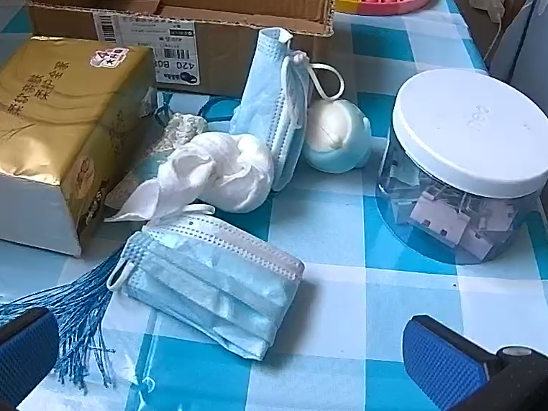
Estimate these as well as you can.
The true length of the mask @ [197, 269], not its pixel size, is 8 cm.
